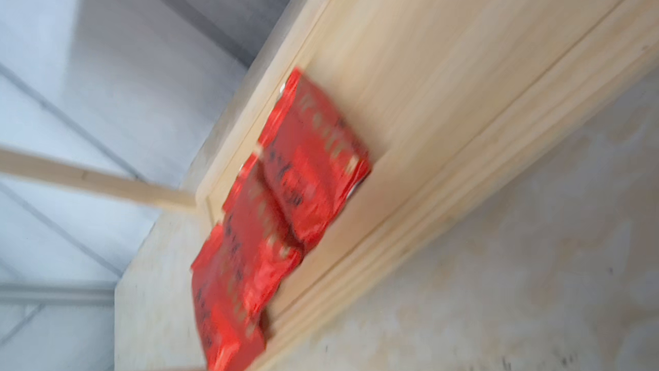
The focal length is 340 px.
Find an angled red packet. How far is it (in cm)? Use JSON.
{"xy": [316, 163], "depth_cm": 17.7}
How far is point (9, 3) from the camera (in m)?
0.272
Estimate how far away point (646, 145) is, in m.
0.116
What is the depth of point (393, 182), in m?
0.165
